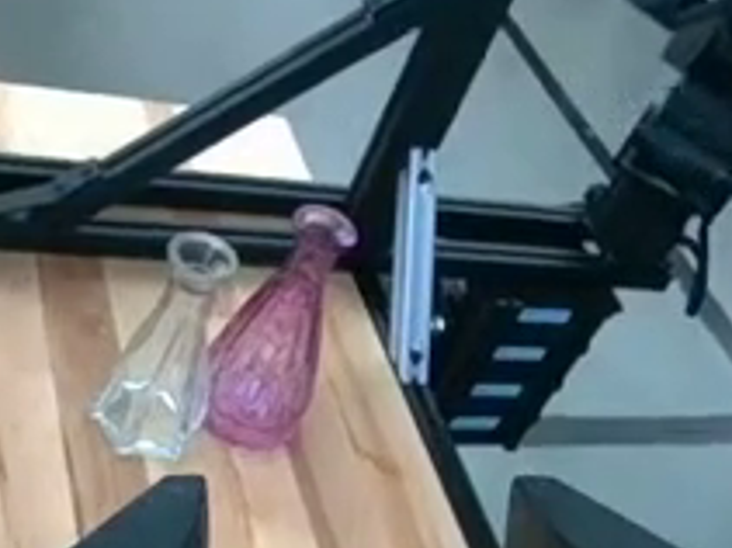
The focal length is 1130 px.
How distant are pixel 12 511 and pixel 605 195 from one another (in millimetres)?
547

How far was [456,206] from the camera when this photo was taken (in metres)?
0.888

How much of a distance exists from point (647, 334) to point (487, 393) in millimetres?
1660

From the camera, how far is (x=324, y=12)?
3096 mm

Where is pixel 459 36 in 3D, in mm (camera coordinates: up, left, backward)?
(146, -56, -709)

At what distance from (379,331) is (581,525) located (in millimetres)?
689

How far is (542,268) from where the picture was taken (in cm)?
88.1

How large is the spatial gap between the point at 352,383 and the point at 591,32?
3206 mm

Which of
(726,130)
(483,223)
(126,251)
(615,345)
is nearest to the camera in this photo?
(126,251)

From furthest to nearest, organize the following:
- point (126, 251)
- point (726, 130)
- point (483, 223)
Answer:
point (483, 223), point (726, 130), point (126, 251)

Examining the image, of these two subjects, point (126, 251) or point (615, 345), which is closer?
point (126, 251)

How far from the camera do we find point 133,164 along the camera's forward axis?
69.9 cm

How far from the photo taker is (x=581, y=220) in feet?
3.053

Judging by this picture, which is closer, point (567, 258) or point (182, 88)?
point (567, 258)

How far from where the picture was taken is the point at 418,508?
2.196 feet

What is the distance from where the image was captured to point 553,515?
0.311 feet

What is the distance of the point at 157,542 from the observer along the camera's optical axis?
0.085 m

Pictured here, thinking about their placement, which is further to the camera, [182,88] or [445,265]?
[182,88]

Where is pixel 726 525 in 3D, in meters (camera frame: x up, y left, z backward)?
(-0.470, -0.667, -2.127)

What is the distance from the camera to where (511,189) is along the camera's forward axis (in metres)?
2.857

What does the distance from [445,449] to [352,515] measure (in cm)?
9.7

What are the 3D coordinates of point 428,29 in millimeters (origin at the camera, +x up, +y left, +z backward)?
(148, -36, -699)

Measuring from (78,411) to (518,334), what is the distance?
15.96 inches
